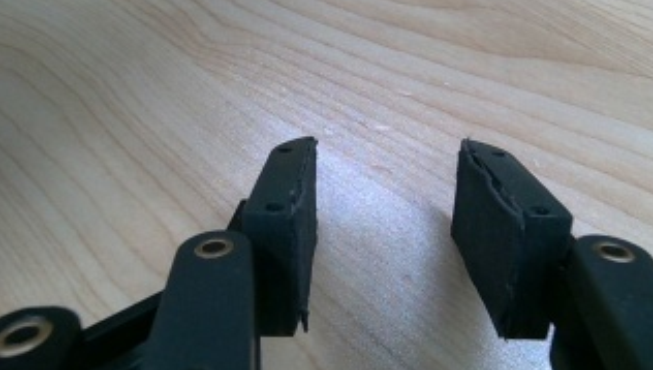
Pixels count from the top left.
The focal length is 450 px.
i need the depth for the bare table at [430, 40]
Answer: 145 mm from the camera.
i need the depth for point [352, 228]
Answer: 111 mm from the camera.
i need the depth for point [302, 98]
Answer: 133 mm from the camera.
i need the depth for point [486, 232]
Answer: 80 mm from the camera.
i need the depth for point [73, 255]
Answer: 109 mm from the camera.
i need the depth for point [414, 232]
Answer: 109 mm from the camera.
